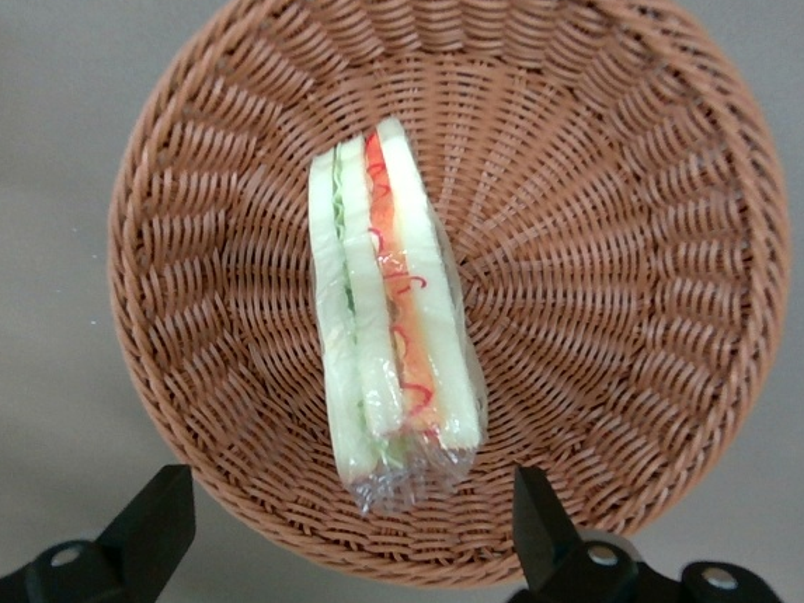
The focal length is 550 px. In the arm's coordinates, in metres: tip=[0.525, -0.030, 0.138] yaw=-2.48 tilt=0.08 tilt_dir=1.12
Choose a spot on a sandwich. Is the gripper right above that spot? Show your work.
Sandwich: pixel (386, 324)
Where the gripper would land: (361, 461)
Offset right in the picture ≈ 0.007 m
Offset up in the picture ≈ 0.039 m
Picture right, in the arm's axes = (cos(yaw), sin(yaw)) = (cos(-2.48), sin(-2.48)) = (-0.789, -0.614)
Picture up, in the arm's axes = (-sin(yaw), cos(yaw)) = (0.614, -0.789)
Move = offset right × picture right + offset up × picture up = 0.007 × (-0.789, -0.614) + 0.039 × (0.614, -0.789) = (0.018, -0.035) m
Target = tip + move = (0.525, -0.030) + (0.018, -0.035) = (0.543, -0.065) m
Distance to move = √(0.018² + (-0.035)²) = 0.039 m
Lined up (within 0.02 m)? 0.039 ≥ 0.02, so no
